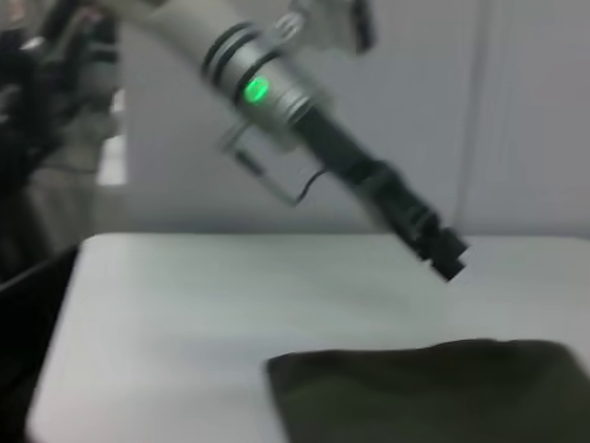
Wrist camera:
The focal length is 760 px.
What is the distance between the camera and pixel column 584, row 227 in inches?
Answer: About 36.7 inches.
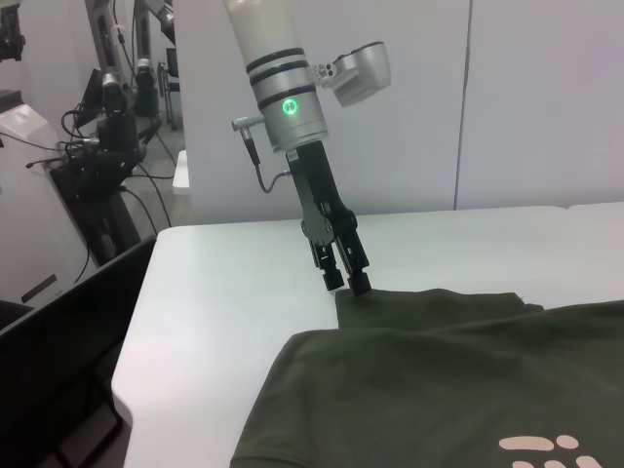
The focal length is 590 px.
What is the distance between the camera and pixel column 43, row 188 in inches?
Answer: About 65.8 inches.
